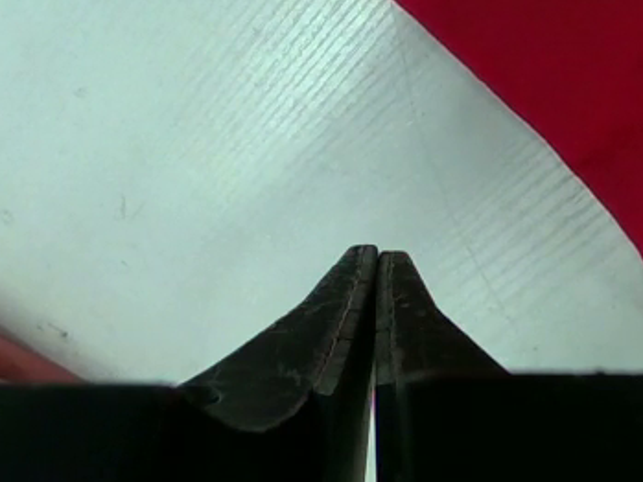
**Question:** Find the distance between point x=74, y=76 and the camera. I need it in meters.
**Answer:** 0.227 metres

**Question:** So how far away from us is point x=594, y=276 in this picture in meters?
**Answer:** 0.218 metres

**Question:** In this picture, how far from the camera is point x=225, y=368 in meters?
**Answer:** 0.087 metres

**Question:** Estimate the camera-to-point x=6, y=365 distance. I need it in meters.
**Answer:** 0.272 metres

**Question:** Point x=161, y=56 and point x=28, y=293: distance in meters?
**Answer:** 0.104 metres

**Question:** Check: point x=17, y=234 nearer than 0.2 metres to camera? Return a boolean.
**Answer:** false

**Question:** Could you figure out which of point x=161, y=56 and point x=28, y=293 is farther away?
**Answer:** point x=28, y=293

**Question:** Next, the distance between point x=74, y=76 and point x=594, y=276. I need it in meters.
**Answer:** 0.172 metres

